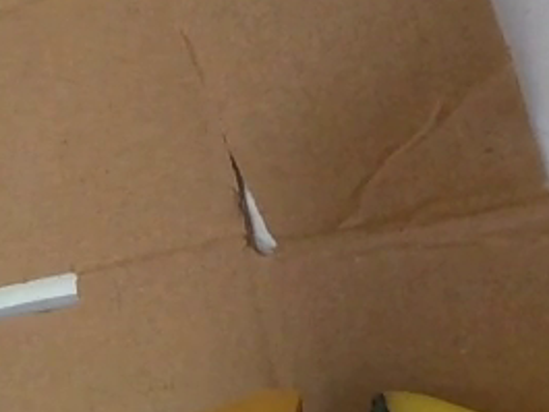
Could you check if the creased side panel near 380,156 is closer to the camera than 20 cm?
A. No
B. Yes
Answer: B
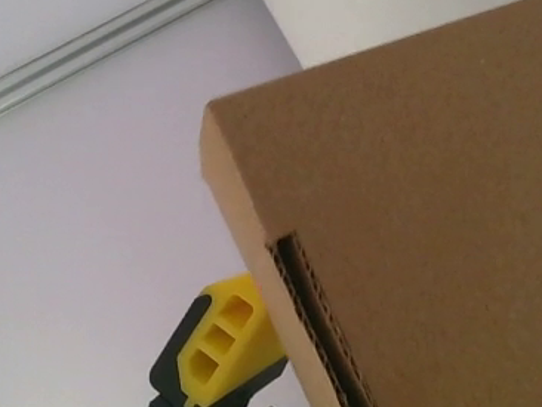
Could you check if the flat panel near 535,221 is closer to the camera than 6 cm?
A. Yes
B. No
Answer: B
